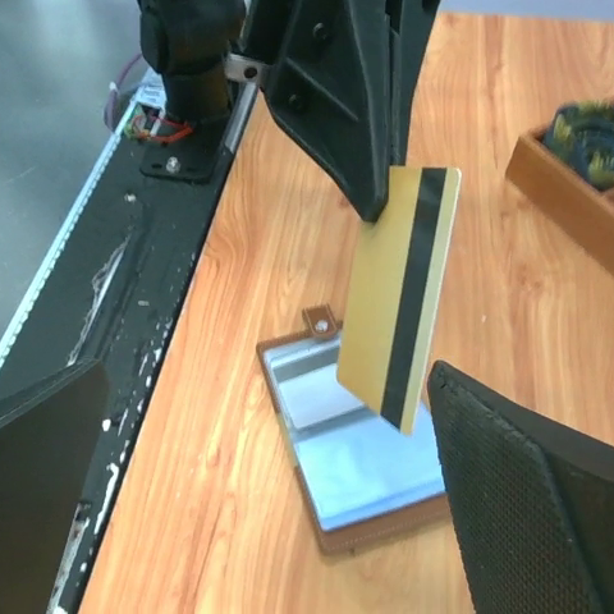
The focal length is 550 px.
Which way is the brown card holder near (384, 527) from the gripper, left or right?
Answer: right
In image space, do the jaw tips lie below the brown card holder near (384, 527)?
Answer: no
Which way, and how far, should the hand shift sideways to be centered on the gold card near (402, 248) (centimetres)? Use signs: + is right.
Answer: 4.6
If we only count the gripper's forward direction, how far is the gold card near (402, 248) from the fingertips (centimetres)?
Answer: 5.3
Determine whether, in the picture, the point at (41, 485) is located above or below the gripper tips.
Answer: below
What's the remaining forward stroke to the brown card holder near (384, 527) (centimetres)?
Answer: 3.1
